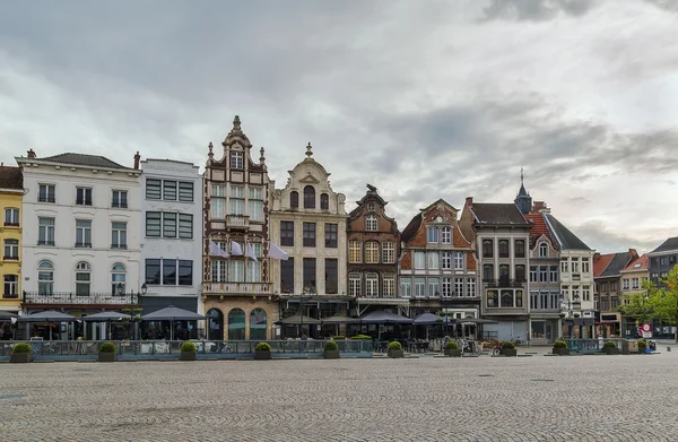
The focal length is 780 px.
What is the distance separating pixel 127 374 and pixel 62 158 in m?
31.8

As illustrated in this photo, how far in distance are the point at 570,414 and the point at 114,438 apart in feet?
30.1

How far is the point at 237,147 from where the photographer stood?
197 feet

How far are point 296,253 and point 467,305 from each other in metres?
15.9

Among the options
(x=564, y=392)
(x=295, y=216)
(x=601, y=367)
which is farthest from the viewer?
(x=295, y=216)

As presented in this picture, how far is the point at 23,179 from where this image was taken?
2099 inches

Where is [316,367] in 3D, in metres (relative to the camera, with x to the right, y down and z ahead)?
(-0.92, 6.12, 32.44)

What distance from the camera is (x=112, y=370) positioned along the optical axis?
30.4 metres

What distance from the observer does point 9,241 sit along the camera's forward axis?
52.4 meters

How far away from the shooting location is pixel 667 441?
507 inches

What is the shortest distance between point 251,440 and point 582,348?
132ft

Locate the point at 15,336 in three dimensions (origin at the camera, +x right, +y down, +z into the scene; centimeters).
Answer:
(-2102, 748, 5056)

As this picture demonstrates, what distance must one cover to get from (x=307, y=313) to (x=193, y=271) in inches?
374

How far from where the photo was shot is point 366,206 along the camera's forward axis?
63531 millimetres

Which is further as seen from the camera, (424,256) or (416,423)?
(424,256)

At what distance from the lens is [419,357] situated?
43.5 m

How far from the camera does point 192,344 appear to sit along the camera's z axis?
39.0 meters

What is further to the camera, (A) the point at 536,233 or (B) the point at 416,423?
(A) the point at 536,233

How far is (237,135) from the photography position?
59812mm

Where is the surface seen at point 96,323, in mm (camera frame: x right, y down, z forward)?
(-16707, 7088, 53688)

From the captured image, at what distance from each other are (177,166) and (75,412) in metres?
42.6

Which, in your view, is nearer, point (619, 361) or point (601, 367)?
point (601, 367)

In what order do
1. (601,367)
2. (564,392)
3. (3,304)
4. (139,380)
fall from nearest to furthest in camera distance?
1. (564,392)
2. (139,380)
3. (601,367)
4. (3,304)
